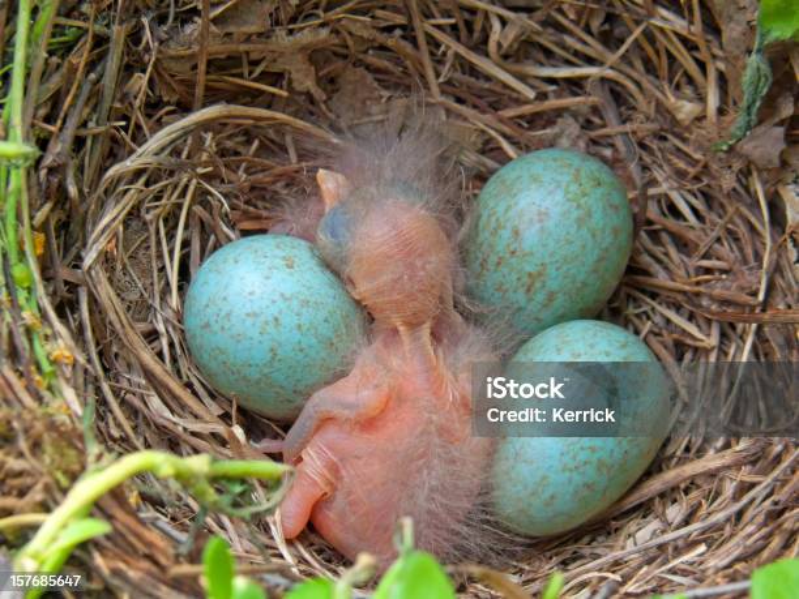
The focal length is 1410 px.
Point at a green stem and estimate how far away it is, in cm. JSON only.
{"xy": [127, 471], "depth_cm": 13.7}
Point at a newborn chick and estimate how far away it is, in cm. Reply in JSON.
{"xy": [391, 385], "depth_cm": 18.4}
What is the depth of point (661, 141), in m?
0.201
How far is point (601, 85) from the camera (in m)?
0.203
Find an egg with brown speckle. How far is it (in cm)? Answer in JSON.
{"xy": [548, 239], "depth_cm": 18.5}
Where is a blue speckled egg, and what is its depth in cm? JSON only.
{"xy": [572, 461], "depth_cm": 17.4}
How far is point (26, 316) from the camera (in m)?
0.158
